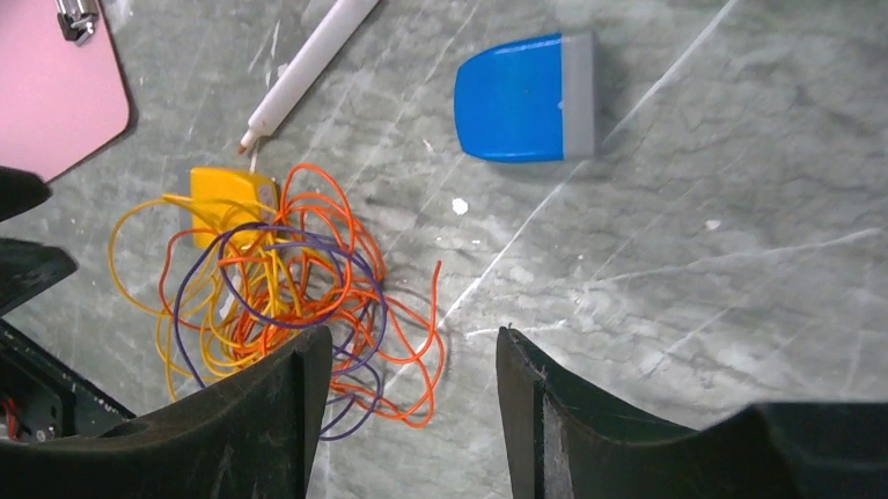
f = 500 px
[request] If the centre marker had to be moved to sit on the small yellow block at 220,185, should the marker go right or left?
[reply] left
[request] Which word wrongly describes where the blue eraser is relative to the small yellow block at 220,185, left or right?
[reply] left
